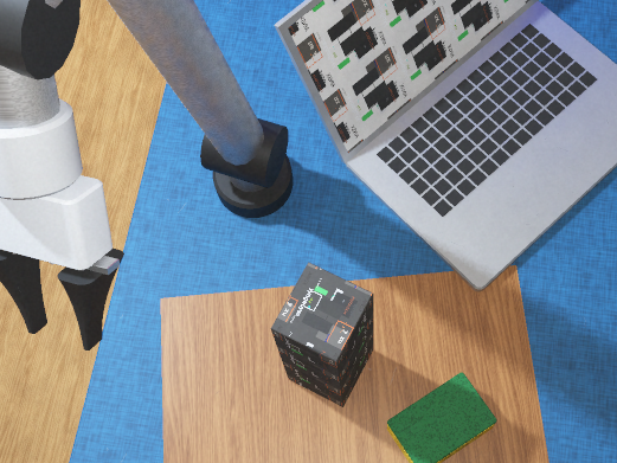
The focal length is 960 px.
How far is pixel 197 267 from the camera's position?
43.61 inches

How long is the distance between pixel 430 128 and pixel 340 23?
0.18 m

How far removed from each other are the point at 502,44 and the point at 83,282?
2.298 feet

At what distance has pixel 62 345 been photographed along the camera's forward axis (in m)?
1.89

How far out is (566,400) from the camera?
1.02 m

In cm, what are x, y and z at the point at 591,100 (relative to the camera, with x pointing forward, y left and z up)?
(114.3, -34.0, 15.8)

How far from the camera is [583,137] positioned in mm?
1125

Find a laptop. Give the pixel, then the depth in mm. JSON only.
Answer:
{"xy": [464, 97], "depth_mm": 1155}

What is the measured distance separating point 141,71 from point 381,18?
3.764 feet

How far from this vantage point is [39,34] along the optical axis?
1.945 feet

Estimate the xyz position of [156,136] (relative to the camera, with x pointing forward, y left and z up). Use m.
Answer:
(1.176, 0.185, 0.116)

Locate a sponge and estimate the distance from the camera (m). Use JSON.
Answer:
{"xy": [441, 424], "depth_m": 0.983}

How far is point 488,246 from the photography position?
1.08 meters

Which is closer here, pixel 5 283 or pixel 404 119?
pixel 5 283

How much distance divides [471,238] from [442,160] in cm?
10.3

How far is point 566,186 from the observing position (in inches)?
43.42

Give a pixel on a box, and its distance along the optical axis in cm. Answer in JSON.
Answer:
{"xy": [325, 333], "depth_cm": 86.3}

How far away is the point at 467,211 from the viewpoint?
1.10m
